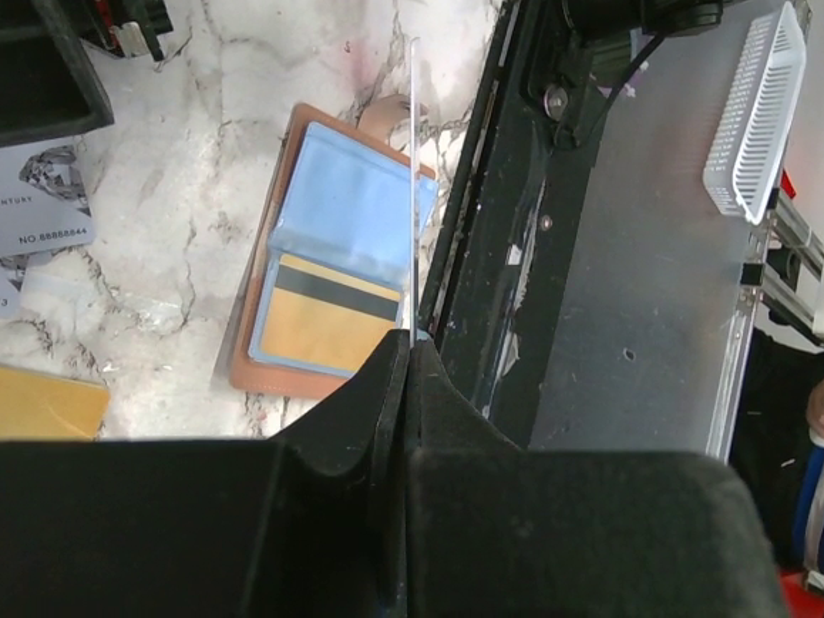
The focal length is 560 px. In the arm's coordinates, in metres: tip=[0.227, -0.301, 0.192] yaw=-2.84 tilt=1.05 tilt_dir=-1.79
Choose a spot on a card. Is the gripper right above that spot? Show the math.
Card: pixel (30, 204)
Where the gripper would land: (194, 313)
Error right in the image ≈ -0.069 m
Error up in the image ≈ 0.050 m
Image right, in the arm's axes = (cos(yaw), sin(yaw)) = (cos(-2.84), sin(-2.84)) = (-0.955, -0.297)
Image up, in the arm's axes = (-sin(yaw), cos(yaw)) = (0.297, -0.955)
Move = error right × image right + error up × image up = -0.069 × (-0.955, -0.297) + 0.050 × (0.297, -0.955) = (0.081, -0.027) m
Goal = tip + move = (0.227, -0.301) + (0.081, -0.027) = (0.308, -0.328) m
Length of the move = √(0.081² + (-0.027)²) = 0.085 m
Lined up (within 0.02 m)? 0.085 ≥ 0.02, so no
